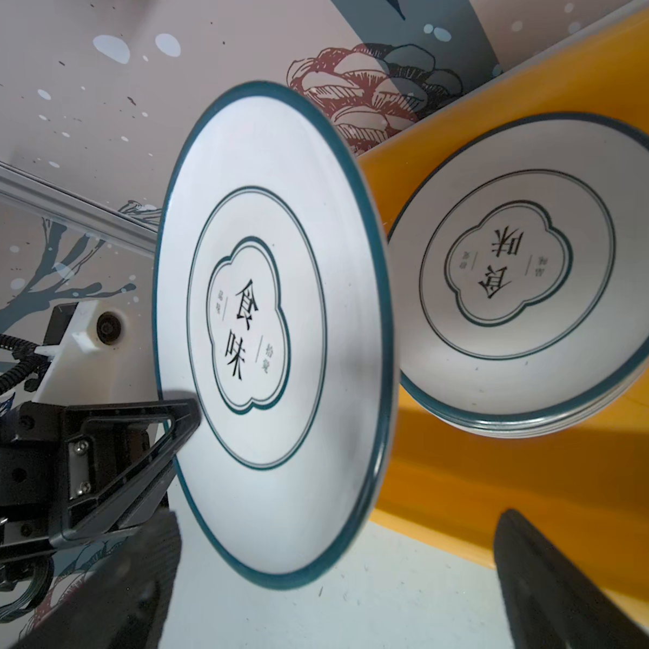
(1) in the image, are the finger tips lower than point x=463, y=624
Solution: No.
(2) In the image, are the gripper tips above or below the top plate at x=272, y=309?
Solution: Below.
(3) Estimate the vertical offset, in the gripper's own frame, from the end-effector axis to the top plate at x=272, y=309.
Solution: Up: 2.5 centimeters.
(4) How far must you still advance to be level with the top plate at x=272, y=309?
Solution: ~7.2 centimeters.
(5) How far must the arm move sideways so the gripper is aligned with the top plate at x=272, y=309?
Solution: Left: 2.5 centimeters.
